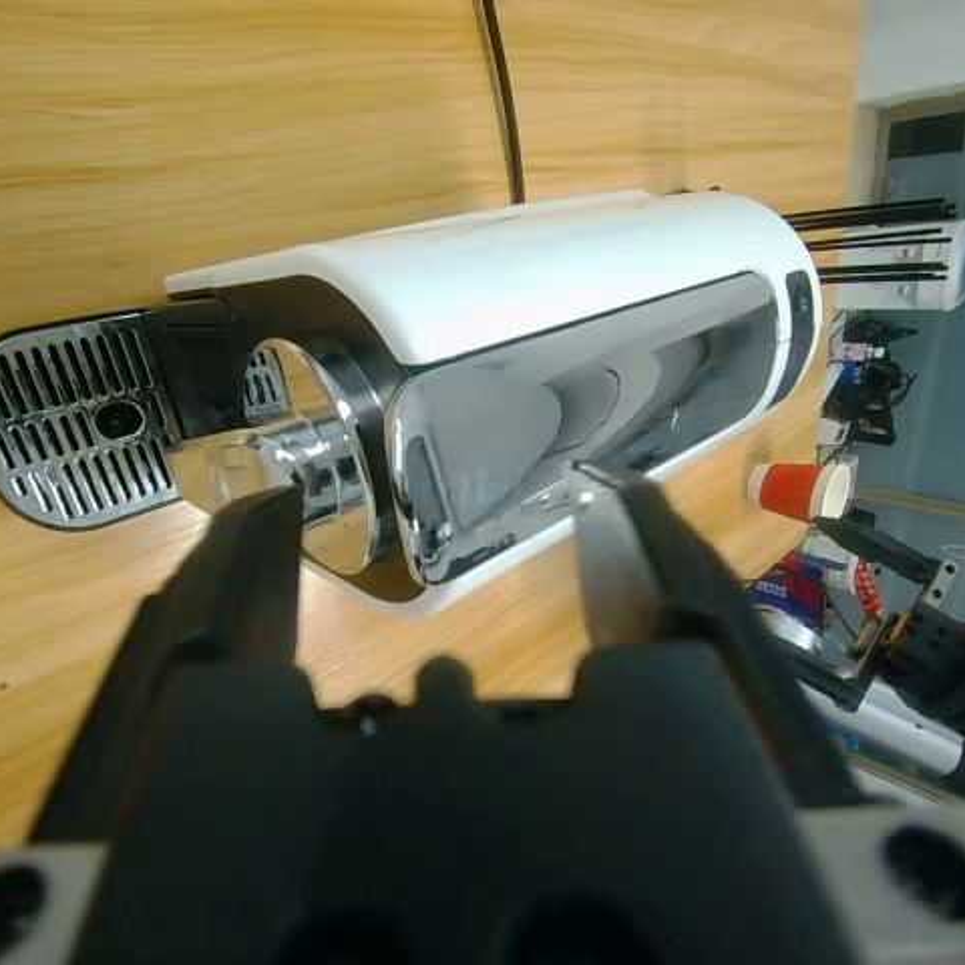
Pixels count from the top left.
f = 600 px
1. Splitting the photo down the middle, which half would be safe to throw away if the cup is needed, right or left?
Left
2. Want the cup closer to the image centre? Push it from which side, right or left?
Right
